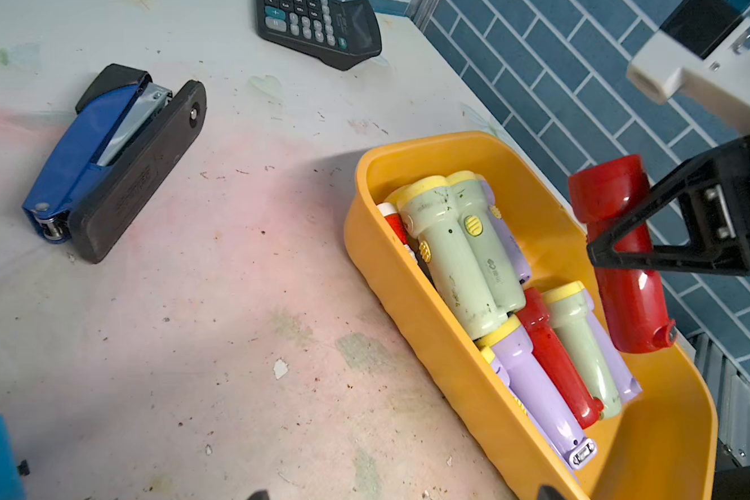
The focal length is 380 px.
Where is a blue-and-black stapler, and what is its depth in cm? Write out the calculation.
Position in the image: (135, 128)
Edge pixels: (49, 241), (160, 86)
Size in pixels = sqrt((160 - 49)**2 + (241 - 86)**2) = 191 px
Physical size ~ 12.9 cm
Distance = focal length * physical size / size in pixels = 380 * 12.9 / 191 = 25.7 cm
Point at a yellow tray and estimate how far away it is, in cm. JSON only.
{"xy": [642, 494], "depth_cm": 31.8}
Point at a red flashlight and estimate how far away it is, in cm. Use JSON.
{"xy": [608, 187], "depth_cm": 24.1}
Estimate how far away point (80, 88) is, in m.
0.28
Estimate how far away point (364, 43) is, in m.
0.46
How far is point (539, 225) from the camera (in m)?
0.43
